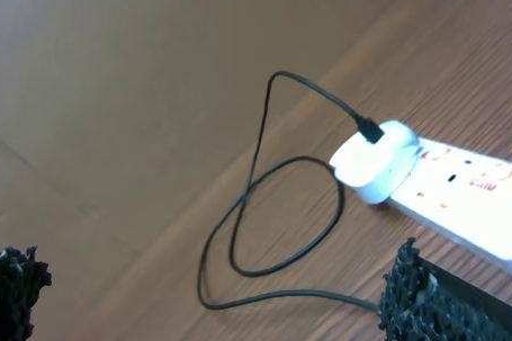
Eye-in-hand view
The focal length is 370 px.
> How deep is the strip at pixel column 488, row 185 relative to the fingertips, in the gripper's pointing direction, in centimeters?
13.7cm.
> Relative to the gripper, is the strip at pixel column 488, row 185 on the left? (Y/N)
N
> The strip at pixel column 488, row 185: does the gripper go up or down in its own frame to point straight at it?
Down.
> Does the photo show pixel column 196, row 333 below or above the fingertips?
Below.
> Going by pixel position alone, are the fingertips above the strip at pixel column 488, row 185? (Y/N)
N.
